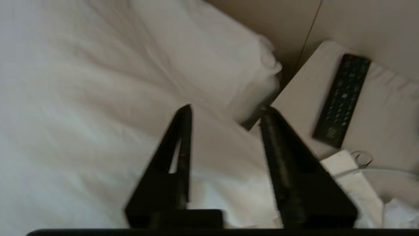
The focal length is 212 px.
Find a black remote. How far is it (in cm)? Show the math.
Position in the image: (343, 98)
Edge pixels: (328, 94), (356, 104)
Size in pixels = √((356 - 328)² + (104 - 94)²) = 30 px
True size ≈ 5.3 cm
Depth = focal length · true size / size in pixels = 212 · 5.3 / 30 = 37.5 cm
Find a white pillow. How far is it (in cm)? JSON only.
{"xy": [212, 55], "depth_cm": 38.1}
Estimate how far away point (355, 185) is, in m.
0.356
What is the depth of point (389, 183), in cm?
35.7
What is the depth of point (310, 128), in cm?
40.5
